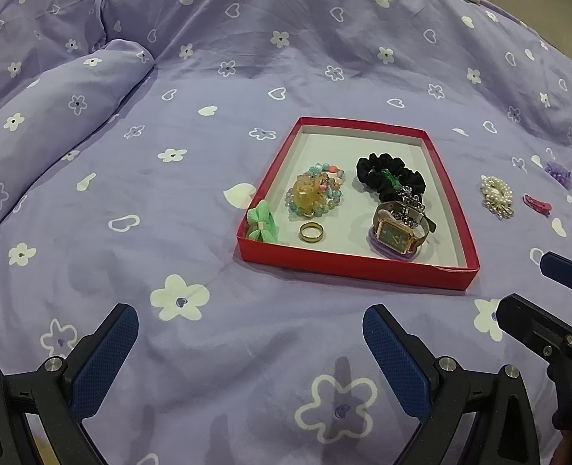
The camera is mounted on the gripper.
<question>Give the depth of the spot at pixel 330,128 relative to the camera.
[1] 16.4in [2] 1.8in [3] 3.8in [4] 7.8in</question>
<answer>1</answer>
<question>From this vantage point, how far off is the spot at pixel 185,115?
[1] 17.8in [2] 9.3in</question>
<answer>1</answer>
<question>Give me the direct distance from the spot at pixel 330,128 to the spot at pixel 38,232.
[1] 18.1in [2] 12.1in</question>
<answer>1</answer>
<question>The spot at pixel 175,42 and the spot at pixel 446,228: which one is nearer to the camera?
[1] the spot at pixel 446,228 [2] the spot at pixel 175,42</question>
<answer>1</answer>
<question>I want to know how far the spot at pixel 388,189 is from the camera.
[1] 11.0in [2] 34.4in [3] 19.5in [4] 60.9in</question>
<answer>1</answer>
